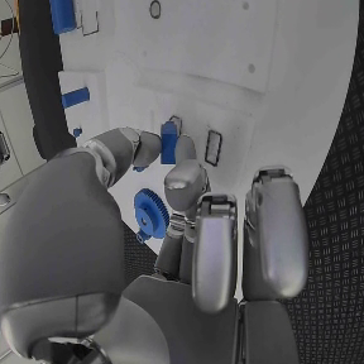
the spot at pixel (137, 69) distance to camera	15cm.
the spot at pixel (77, 61) depth value	20cm.
the spot at pixel (245, 49) or the spot at pixel (222, 178) farther away	The spot at pixel (222, 178).
the spot at pixel (127, 190) depth beyond the spot at pixel (235, 138)	12cm.
the spot at pixel (172, 61) depth from viewpoint	12cm.
the spot at pixel (245, 49) distance from the spot at pixel (172, 61)	5cm.
distance from the spot at pixel (137, 69) to the spot at pixel (127, 190)	13cm.
